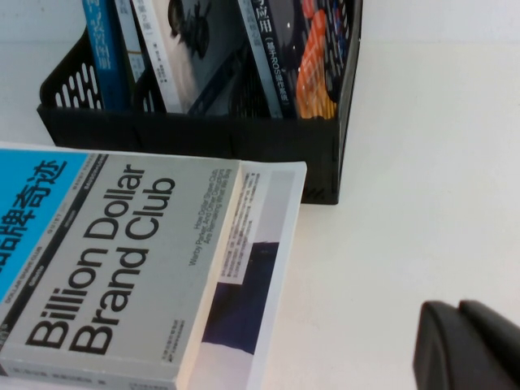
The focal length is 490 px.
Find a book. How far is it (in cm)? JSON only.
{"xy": [103, 28], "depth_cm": 39.5}
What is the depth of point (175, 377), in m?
0.265
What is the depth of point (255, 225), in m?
0.357
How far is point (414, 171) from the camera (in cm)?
44.3
